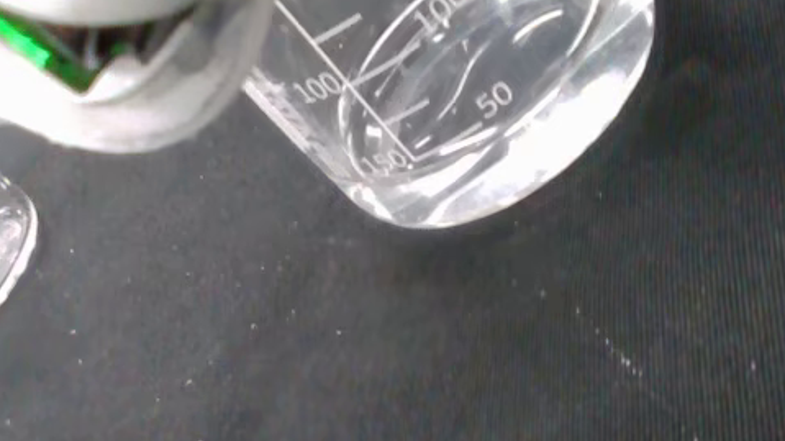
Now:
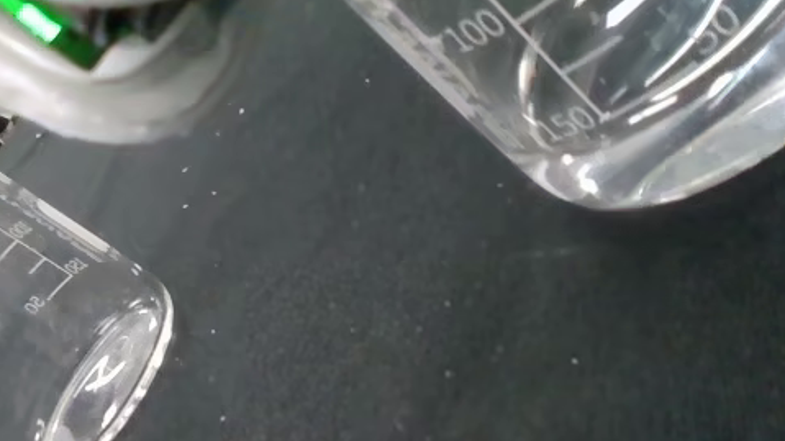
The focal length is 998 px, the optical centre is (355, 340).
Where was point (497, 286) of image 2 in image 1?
[298, 260]
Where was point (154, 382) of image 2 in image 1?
[15, 290]
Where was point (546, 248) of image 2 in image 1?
[337, 237]
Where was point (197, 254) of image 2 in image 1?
[65, 174]
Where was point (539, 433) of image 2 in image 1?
[305, 383]
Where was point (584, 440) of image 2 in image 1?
[332, 392]
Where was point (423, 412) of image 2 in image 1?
[229, 353]
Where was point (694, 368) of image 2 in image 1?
[409, 351]
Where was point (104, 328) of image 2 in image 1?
out of view
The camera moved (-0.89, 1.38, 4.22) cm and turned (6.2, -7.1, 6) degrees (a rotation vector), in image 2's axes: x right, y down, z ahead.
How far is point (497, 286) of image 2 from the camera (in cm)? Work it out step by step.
Match in image 1: (298, 260)
Lens distortion: small
Without the rotation = (298, 260) rotated by (-6.2, 7.1, -6) degrees = (419, 368)
Parallax in y = 368 − 286 = 82 px
Pixels from centre = 368 − 340 = 28 px
Depth = (focal length × move down − pixels from centre × move ahead) / parallax = (998 × 1.38 − 28 × 4.22) / 82 = (1377.24 − 118.16) / 82 = 1259.08 / 82 = 15.4 cm
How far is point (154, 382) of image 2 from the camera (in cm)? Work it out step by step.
Match in image 1: (15, 290)
Lens distortion: small
Without the rotation = (15, 290) rotated by (-6.2, 7.1, -6) degrees = (150, 426)
Parallax in y = 426 − 382 = 44 px
Pixels from centre = 426 − 340 = 86 px
Depth = (focal length × move down − pixels from centre × move ahead) / parallax = (998 × 1.38 − 86 × 4.22) / 44 = (1377.24 − 362.92) / 44 = 1014.32 / 44 = 23.1 cm
